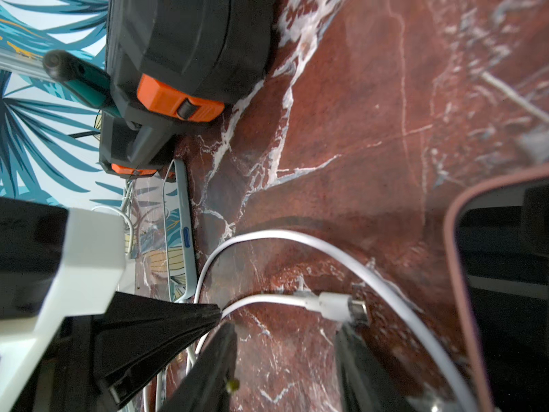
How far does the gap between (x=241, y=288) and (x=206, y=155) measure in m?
0.129

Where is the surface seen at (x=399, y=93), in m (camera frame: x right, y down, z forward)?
(0.047, -0.040, 0.085)

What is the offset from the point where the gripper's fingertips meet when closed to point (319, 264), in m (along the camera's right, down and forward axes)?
(0.017, -0.022, 0.018)

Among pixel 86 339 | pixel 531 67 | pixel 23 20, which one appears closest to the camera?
pixel 531 67

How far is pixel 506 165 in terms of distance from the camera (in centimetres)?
6.1

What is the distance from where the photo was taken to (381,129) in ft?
0.296

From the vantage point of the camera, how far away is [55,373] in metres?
0.118

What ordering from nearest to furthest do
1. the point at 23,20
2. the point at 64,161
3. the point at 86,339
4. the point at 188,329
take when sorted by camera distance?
the point at 86,339, the point at 188,329, the point at 23,20, the point at 64,161

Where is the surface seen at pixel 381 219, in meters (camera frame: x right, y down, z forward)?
(0.042, 0.005, 0.089)

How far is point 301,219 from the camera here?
124 millimetres

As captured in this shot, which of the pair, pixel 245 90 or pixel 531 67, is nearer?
pixel 531 67

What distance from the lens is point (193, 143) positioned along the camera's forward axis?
0.878 feet

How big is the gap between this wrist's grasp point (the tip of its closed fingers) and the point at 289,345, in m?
0.041

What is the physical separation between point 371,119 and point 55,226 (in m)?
0.125

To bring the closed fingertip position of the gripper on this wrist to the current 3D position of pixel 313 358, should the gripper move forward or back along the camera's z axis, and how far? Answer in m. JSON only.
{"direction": "forward", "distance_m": 0.019}

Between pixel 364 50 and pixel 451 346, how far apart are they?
108mm

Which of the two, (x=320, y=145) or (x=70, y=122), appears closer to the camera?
(x=320, y=145)

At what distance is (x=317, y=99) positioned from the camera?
0.118 metres

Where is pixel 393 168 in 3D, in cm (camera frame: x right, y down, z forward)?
(4.5, -1.3, 8.6)

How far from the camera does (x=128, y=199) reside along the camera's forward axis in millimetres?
652

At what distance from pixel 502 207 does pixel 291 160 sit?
9.4cm

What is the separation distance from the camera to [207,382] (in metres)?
0.066

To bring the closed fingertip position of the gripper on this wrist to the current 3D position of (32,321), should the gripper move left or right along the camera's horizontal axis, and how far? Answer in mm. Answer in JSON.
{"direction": "left", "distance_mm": 92}

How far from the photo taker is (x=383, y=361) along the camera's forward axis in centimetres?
8.7

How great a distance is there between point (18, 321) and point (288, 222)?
4.41 inches

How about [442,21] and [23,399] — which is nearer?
[442,21]

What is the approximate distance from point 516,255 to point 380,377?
4.6 cm
